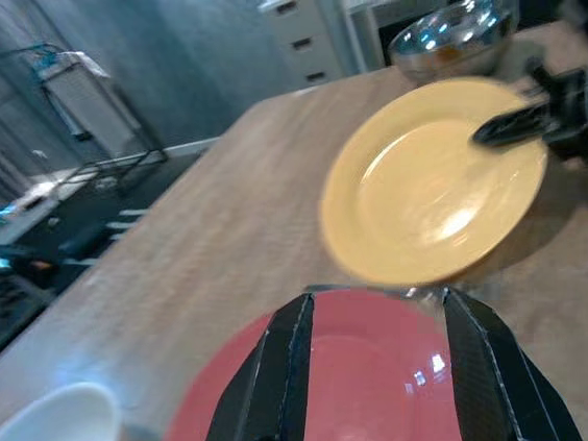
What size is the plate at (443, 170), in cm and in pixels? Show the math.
Physical span: about 21.9 cm
Edge pixels: (346, 268), (518, 96)
Apparent span = sqrt((518 - 346)^2 + (268 - 96)^2) = 243 px
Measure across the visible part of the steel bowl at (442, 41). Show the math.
Physical span: about 17.7 cm
Edge pixels: (389, 50), (514, 31)
Apparent span = sqrt((514 - 389)^2 + (50 - 31)^2) = 126 px
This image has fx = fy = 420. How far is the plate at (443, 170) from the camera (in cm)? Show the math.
Depth = focal length * physical span / apparent span = 420 * 21.9 / 243 = 37.9 cm
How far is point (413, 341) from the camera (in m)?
0.298
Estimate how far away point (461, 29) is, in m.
0.589
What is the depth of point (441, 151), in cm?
40.8
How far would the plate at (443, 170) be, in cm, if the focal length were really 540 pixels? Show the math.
Depth = focal length * physical span / apparent span = 540 * 21.9 / 243 = 48.7 cm
